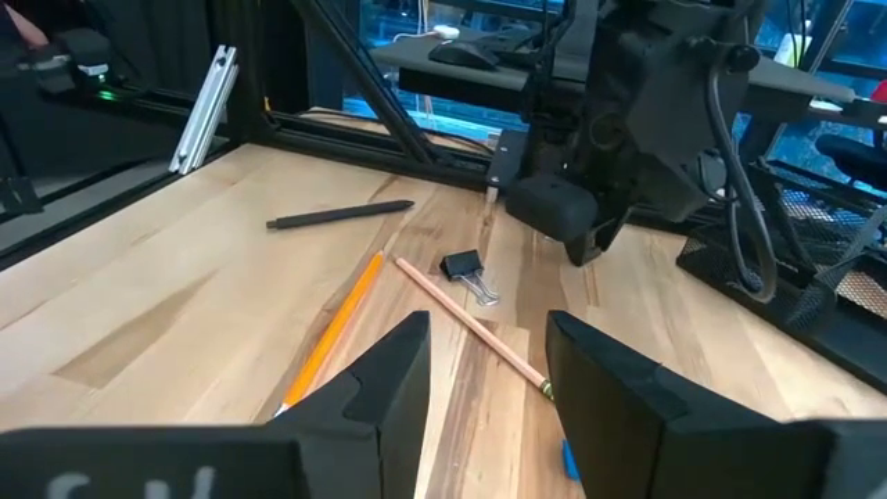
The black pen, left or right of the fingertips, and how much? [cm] left 14.6
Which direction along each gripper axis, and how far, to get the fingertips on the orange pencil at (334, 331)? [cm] left 8.8, down 9.8 and forward 16.0
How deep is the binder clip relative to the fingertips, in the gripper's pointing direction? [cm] 24.4
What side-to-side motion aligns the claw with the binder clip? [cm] left 0.5
